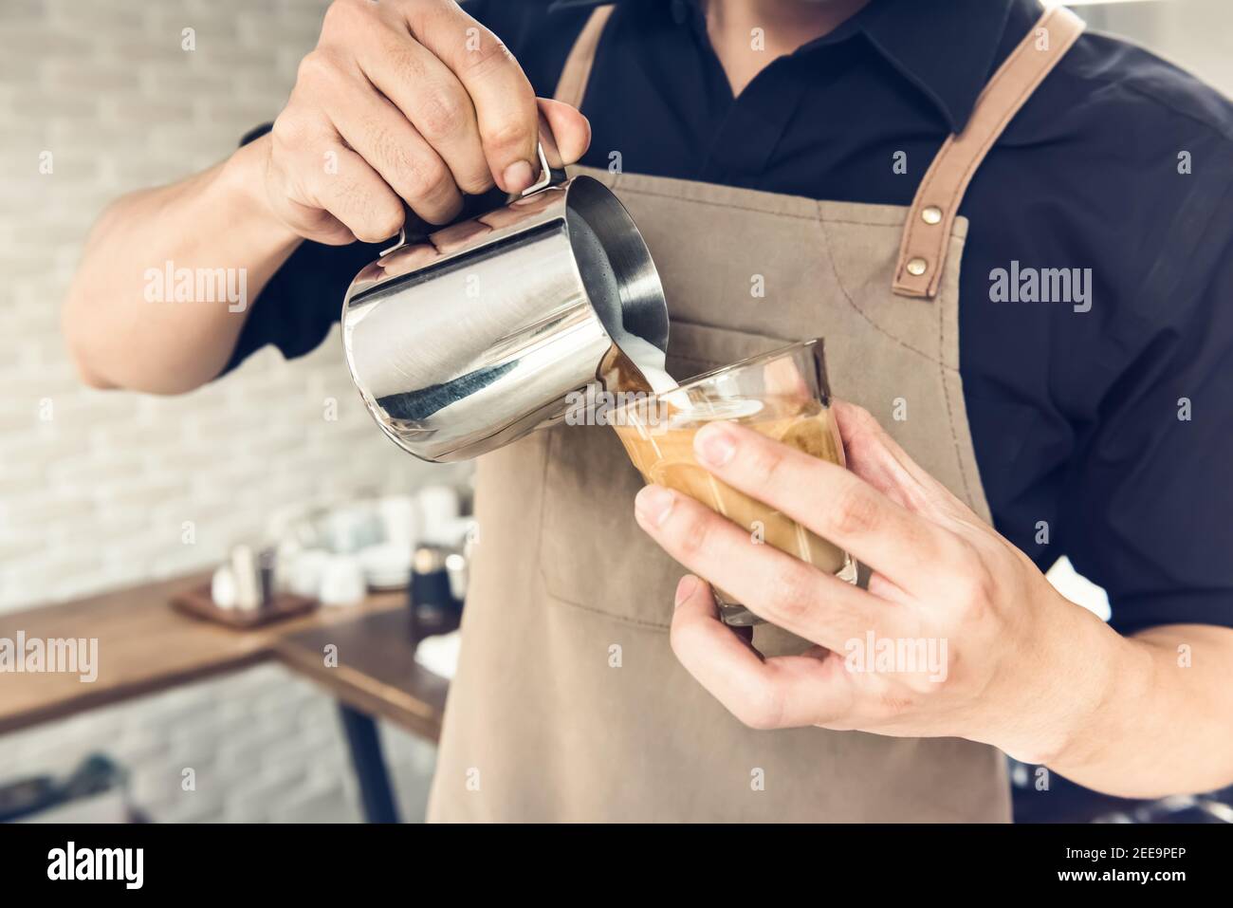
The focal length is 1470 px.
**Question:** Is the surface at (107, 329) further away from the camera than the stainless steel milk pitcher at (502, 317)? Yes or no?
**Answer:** Yes.

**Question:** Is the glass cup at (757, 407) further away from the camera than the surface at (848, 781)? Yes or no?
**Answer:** No.

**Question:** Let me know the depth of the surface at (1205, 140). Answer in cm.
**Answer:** Roughly 49.3 cm.

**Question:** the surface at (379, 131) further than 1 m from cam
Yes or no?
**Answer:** No.

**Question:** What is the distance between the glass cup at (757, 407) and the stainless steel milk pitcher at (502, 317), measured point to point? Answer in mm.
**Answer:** Roughly 83 mm.

